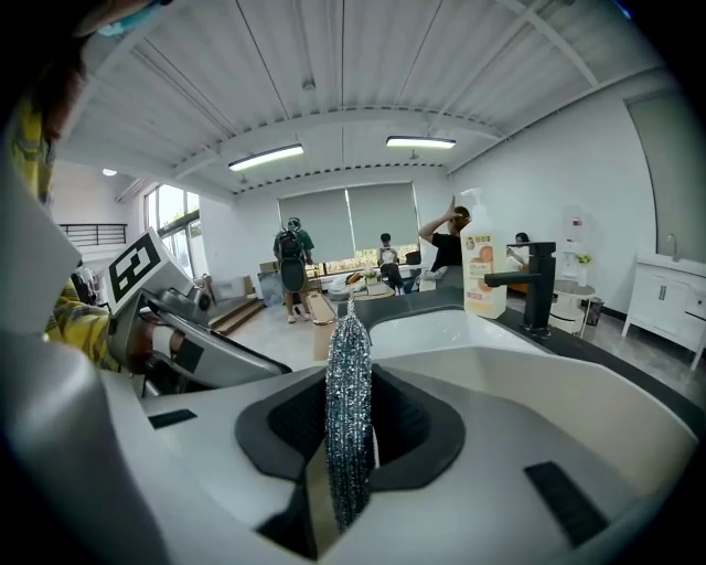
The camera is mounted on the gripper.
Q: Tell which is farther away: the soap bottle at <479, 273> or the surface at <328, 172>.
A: The surface at <328, 172>
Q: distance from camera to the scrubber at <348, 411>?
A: 0.07 meters
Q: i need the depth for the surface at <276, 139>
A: 1.88 meters
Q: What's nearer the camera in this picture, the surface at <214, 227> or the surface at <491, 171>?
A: The surface at <491, 171>
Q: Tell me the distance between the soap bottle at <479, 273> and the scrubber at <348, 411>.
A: 0.40 meters
